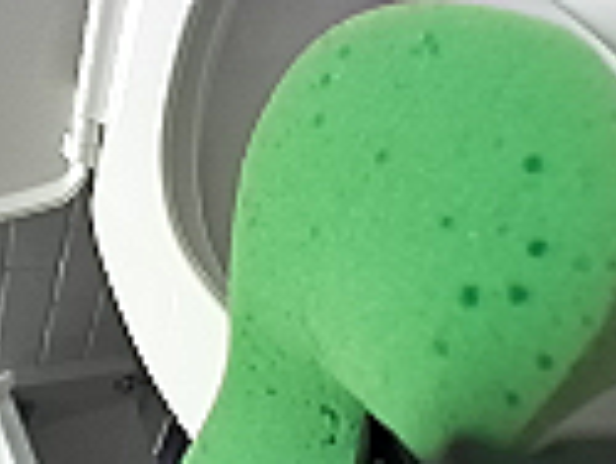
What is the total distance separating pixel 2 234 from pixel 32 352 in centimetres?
25.6

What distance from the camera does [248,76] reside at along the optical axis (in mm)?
343

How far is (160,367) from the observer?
0.936ft

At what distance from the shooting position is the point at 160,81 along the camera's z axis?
289 mm

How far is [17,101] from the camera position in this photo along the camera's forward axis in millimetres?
314

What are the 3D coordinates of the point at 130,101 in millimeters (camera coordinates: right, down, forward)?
(-123, -91, 306)

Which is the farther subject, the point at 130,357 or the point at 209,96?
the point at 130,357

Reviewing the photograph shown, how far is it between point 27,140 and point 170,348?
19.1cm

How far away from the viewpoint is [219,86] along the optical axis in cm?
33.7

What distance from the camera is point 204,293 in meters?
0.268

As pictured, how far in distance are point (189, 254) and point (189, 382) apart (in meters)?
0.080

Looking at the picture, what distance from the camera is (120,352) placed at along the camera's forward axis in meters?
0.893

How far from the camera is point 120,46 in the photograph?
30.5 centimetres

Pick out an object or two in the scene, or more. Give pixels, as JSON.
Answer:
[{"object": "sponge", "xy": [445, 224]}]

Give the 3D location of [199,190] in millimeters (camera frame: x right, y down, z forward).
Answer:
(-86, -33, 349)

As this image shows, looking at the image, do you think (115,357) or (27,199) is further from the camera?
(115,357)

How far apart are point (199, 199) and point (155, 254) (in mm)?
68
